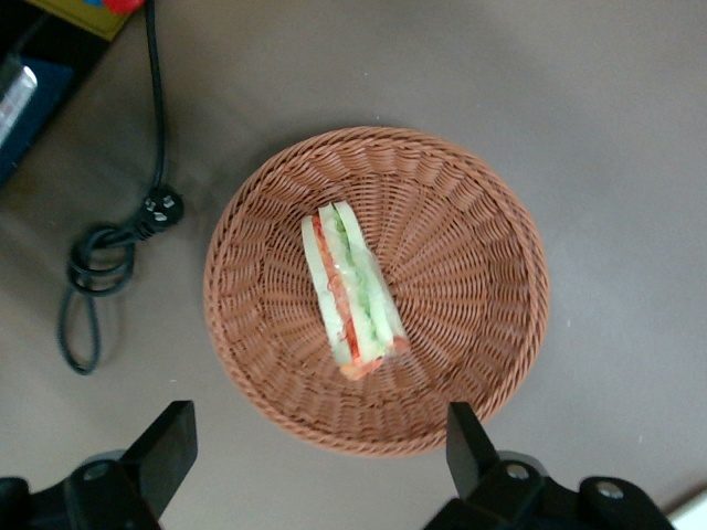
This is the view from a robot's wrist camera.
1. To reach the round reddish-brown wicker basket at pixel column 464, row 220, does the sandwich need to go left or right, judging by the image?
Right
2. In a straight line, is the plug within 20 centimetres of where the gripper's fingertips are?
No
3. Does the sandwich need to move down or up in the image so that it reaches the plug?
Up
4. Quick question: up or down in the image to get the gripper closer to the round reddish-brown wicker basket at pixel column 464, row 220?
Up
